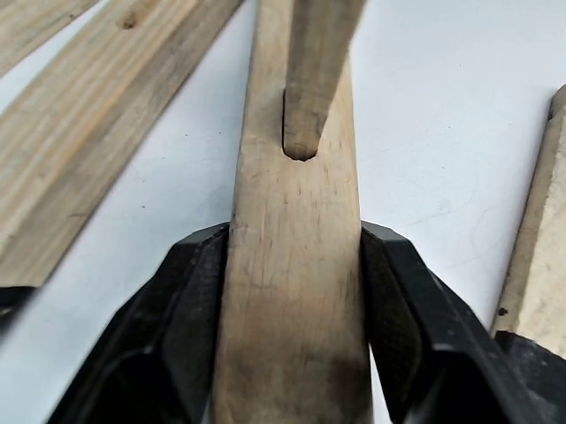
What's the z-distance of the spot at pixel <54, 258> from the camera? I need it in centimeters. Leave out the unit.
10.1
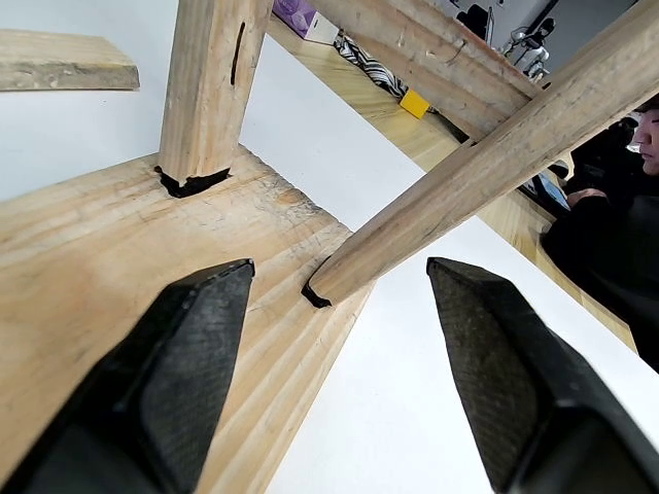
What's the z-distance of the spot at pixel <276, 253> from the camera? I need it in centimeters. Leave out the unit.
16.8
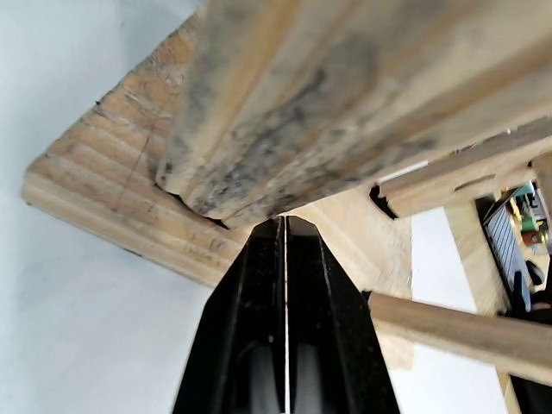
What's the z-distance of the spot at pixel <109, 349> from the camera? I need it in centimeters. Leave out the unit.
9.7
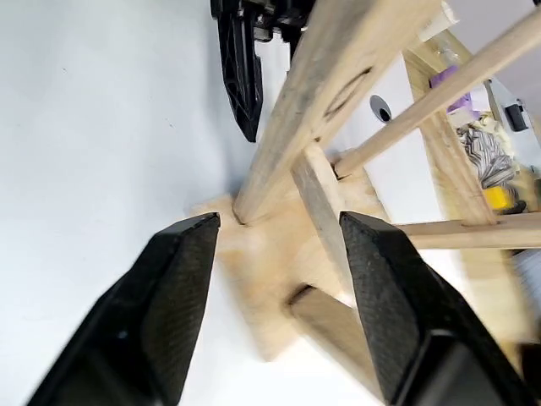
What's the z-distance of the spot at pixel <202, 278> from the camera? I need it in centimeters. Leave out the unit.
8.4
